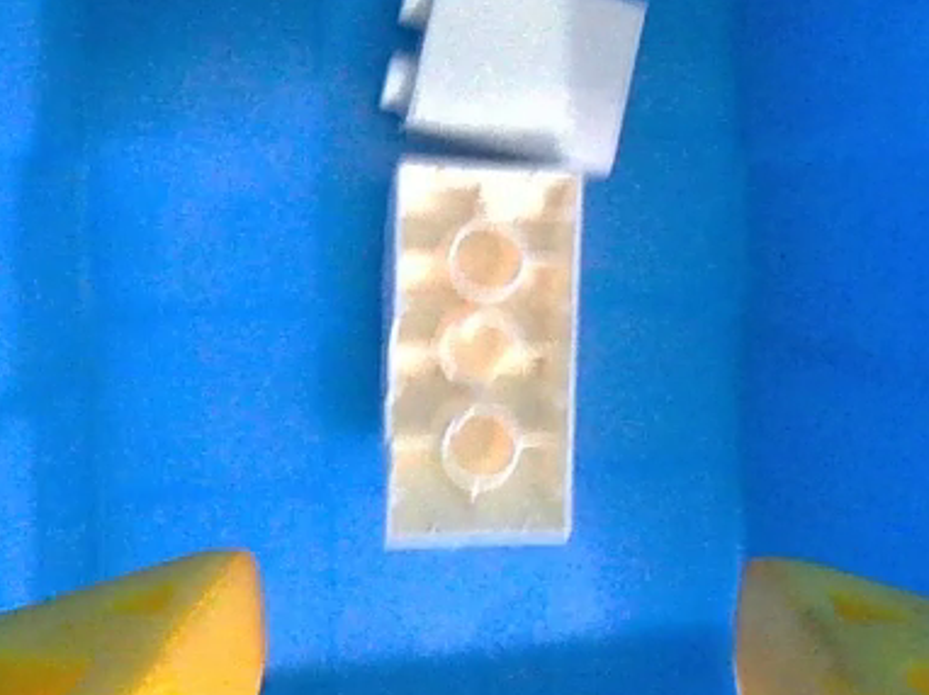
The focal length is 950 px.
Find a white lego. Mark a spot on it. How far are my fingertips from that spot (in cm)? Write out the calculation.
Where the fingertips would meet: at (496, 606), depth ≈ 9.3 cm
White lego: at (524, 64), depth ≈ 16.9 cm
Ahead = object depth - fingertip depth = 16.9 - 9.3 = 7.6 cm
Right of the fingertips ≈ 0.6 cm
Down from the fingertips ≈ -6.9 cm
Total distance = √(ahead² + right² + down²) = √(7.6² + 0.6² + (-6.9)²) = 10.3 cm
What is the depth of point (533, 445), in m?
0.16
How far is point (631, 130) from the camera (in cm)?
18.6
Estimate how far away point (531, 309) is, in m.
0.16
